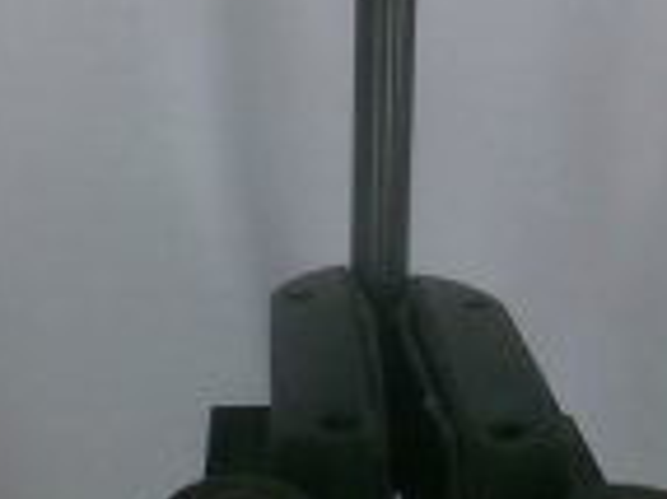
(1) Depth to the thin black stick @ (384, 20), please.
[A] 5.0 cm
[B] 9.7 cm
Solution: B
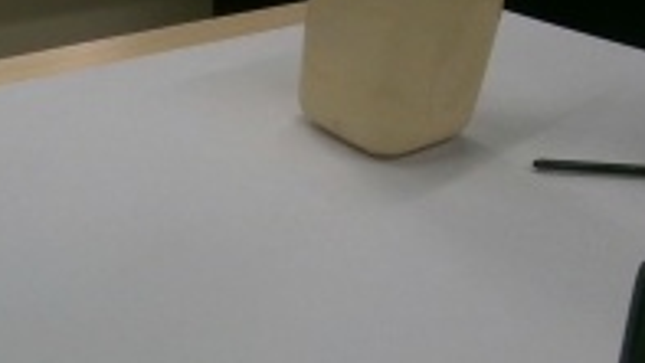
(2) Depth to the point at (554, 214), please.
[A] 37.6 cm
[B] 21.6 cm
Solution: A
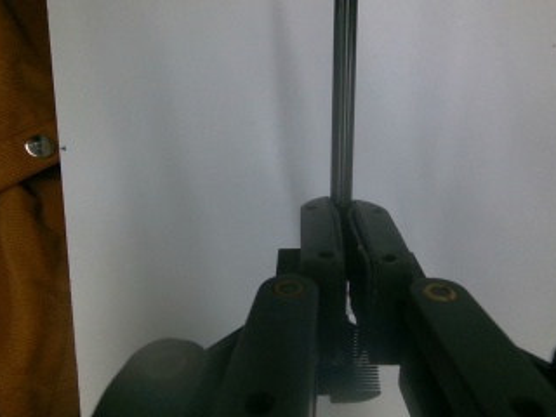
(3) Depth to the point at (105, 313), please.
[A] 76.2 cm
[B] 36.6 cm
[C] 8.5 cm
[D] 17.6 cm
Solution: D
